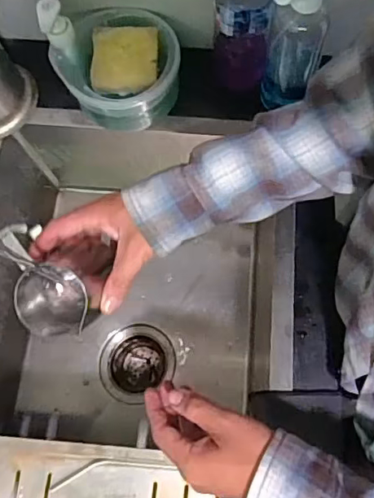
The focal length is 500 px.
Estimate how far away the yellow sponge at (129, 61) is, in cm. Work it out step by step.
Edges: (125, 25), (125, 97)
Physical span ≈ 8.8 cm
Apparent span = 97 - 25 = 72 px
Distance from the camera = focal length · physical span / apparent span = 500 · 8.8 / 72 = 61.1 cm
